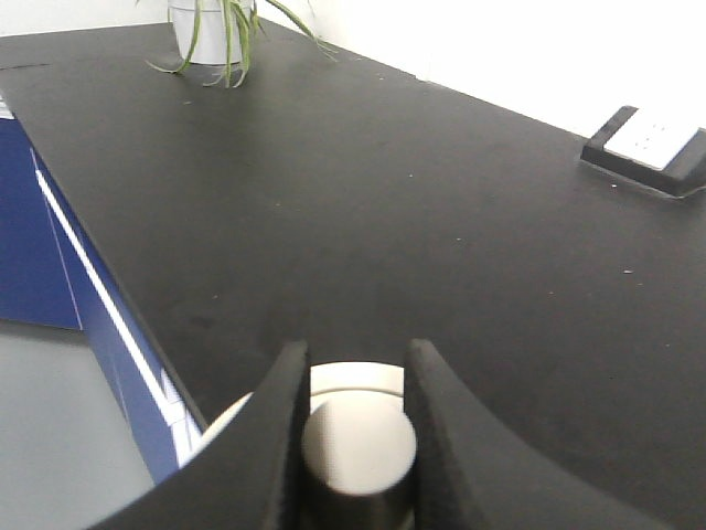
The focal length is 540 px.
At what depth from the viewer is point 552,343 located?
47.2 centimetres

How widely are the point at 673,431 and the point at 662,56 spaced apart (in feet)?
1.916

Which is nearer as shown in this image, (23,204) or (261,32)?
(23,204)

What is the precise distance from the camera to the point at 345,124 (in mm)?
910

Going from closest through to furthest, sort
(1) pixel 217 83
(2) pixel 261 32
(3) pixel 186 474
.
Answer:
(3) pixel 186 474, (1) pixel 217 83, (2) pixel 261 32

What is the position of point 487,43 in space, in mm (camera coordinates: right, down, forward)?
(247, -373, 1011)

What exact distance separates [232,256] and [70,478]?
89.8cm

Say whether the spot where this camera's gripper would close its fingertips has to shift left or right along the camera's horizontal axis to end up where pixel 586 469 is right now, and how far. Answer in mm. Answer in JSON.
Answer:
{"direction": "right", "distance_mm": 155}

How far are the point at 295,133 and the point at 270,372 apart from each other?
796 millimetres

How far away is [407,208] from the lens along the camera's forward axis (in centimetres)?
67.1

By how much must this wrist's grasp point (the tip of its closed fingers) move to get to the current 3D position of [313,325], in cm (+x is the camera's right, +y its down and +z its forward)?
(-3.4, 3.9, 35.9)

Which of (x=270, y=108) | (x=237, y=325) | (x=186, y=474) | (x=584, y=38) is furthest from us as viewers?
(x=270, y=108)

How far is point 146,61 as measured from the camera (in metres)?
1.166

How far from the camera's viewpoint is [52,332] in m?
1.526

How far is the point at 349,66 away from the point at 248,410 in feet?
3.925

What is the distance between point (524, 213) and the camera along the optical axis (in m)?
0.670

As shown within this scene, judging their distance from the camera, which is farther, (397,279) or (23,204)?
(23,204)

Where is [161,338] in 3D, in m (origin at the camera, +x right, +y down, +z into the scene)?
(-0.160, 0.077, 0.459)

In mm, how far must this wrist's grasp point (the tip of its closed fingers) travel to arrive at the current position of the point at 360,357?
334

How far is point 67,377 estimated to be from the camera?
1.397m

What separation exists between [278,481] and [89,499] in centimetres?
126.5

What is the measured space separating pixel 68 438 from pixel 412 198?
1031 mm

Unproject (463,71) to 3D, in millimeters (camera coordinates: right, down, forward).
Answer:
(217, -342, 1073)

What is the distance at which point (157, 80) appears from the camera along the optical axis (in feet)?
3.466

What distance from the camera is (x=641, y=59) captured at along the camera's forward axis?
0.796 metres

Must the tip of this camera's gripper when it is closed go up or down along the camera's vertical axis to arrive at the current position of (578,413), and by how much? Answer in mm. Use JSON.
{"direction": "down", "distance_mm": 94}
